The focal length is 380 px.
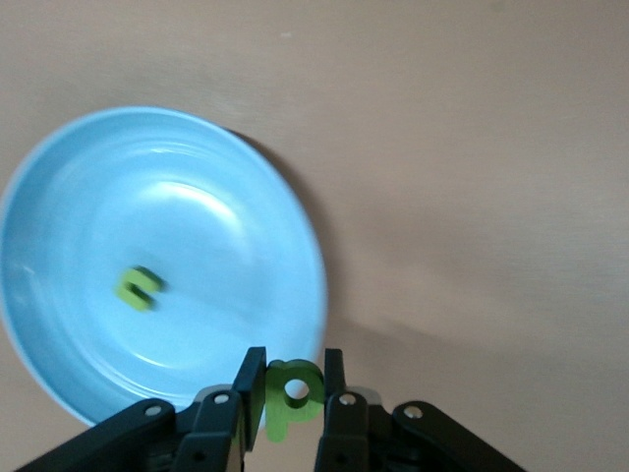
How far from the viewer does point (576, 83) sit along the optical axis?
7.51 inches

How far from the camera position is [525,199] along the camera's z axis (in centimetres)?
20.3

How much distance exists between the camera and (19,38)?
0.23 m

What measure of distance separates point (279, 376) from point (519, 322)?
0.14 metres

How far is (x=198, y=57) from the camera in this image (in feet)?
0.71

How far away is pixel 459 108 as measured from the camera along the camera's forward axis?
0.20m

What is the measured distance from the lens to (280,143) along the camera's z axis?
0.709 feet

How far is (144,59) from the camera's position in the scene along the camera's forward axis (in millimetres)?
220

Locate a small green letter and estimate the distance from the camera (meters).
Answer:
(140,286), 0.230 meters

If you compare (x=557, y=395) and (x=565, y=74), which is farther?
(x=557, y=395)

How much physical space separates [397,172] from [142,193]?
0.492ft

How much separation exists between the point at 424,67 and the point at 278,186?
0.10 meters

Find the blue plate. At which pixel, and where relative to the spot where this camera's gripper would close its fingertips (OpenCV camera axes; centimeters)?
(87, 198), offset (-12.8, -8.8, 6.4)

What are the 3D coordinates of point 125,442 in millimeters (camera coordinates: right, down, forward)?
(-49, 52, 97)

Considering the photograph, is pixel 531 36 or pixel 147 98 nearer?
pixel 531 36

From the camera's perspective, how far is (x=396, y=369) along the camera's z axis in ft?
0.74

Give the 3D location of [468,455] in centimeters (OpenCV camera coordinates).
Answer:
(3.6, 5.2, 9.1)

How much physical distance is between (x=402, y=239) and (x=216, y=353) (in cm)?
13.3

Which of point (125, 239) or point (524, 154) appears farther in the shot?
point (125, 239)
